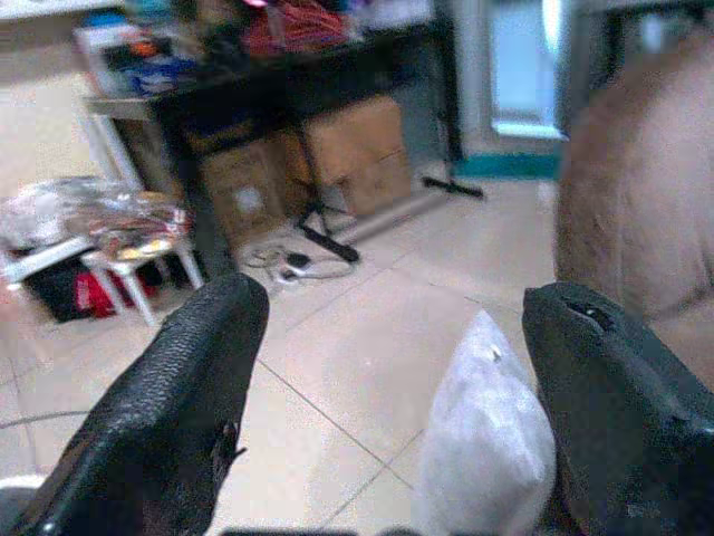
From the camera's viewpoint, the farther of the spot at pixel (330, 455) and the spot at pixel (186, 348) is the spot at pixel (330, 455).
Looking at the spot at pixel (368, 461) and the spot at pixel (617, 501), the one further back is the spot at pixel (368, 461).
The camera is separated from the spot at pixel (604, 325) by 72 millimeters.
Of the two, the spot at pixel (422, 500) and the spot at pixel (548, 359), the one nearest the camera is the spot at pixel (548, 359).
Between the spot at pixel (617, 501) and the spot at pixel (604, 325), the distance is 26 millimeters.
